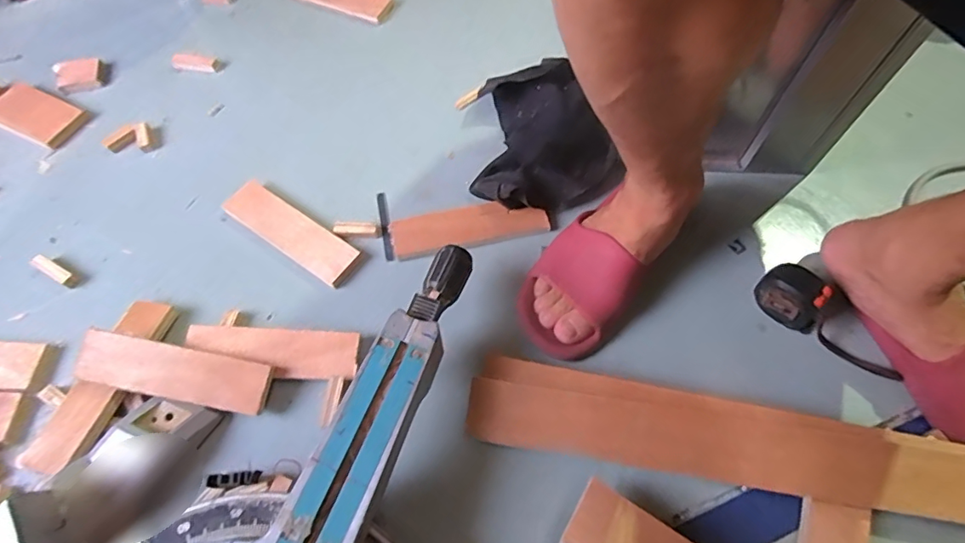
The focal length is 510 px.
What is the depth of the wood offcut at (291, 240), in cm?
62.2
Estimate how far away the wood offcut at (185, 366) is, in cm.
51.1
